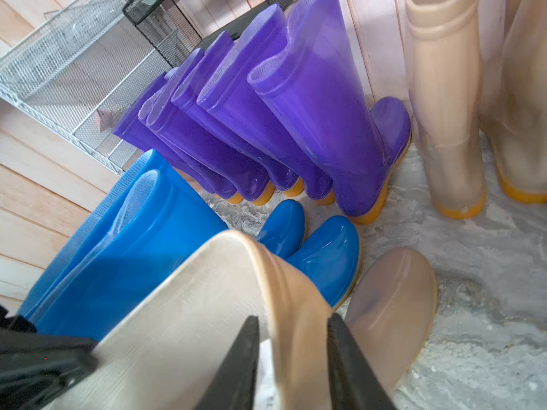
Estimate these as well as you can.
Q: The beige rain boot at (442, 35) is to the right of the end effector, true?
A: Yes
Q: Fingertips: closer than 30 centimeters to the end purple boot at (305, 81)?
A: Yes
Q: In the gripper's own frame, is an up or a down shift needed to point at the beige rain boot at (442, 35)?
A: In the tool frame, pointing straight at the beige rain boot at (442, 35) requires the gripper to move up.
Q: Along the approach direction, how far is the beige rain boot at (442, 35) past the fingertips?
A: The beige rain boot at (442, 35) is 4.0 inches ahead.
